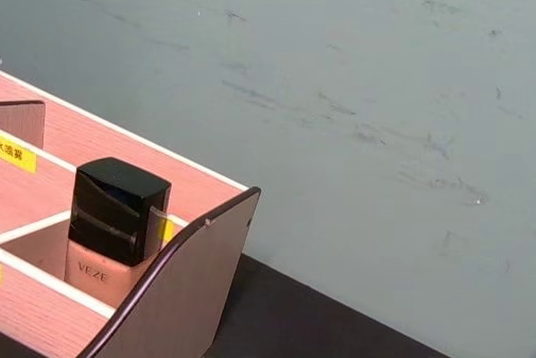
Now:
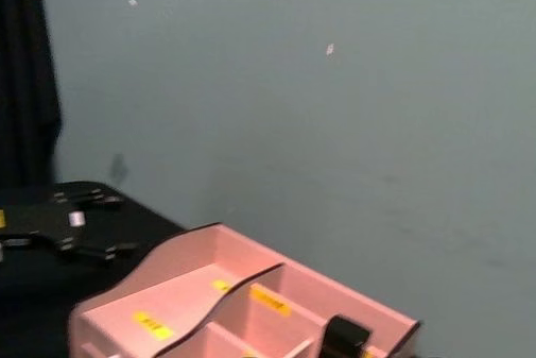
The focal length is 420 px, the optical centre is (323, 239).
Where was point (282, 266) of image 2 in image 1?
[39, 104]
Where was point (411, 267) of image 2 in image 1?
[257, 145]
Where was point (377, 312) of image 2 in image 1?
[192, 175]
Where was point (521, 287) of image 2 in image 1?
[392, 169]
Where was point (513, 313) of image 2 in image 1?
[380, 203]
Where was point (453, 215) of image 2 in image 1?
[314, 69]
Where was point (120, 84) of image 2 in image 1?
out of view
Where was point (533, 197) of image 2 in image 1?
[415, 44]
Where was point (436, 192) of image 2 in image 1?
[293, 36]
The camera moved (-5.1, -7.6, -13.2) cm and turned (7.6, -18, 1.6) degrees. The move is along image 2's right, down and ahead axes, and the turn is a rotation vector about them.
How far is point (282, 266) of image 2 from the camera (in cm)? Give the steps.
In image 1: (39, 104)
Lens distortion: small
Corrected for the turn = (39, 104) rotated by (-7.6, 18, -1.6) degrees = (205, 183)
Disparity in y = 183 - 266 = -83 px
Pixels from centre = 183 - 239 = -56 px
Depth = (focal length · move down - pixels from centre · move ahead) / disparity = (420 · (-7.6) - (-56) · (-13.2)) / (-83) = (-3192 - 739.2) / (-83) = -3931.2 / (-83) = 47.4 cm
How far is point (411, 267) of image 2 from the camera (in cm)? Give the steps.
In image 1: (257, 145)
Lens distortion: small
Corrected for the turn = (257, 145) rotated by (-7.6, 18, -1.6) degrees = (388, 203)
Disparity in y = 203 - 267 = -64 px
Pixels from centre = 203 - 239 = -36 px
Depth = (focal length · move down - pixels from centre · move ahead) / disparity = (420 · (-7.6) - (-36) · (-13.2)) / (-64) = (-3192 - 475.2) / (-64) = -3667.2 / (-64) = 57.3 cm
